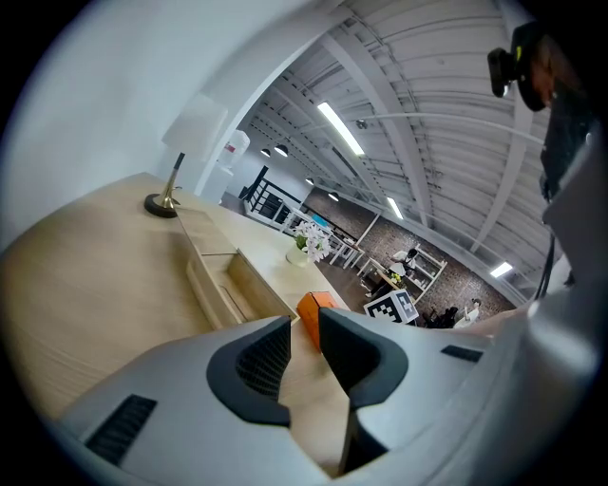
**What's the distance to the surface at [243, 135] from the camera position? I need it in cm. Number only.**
127.7

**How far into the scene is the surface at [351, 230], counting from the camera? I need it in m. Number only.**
4.640

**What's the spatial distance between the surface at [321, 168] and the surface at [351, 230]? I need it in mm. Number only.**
2329

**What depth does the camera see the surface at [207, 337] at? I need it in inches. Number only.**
2.4

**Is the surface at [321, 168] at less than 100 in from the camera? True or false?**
false

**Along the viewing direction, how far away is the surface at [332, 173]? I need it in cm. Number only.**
449.8

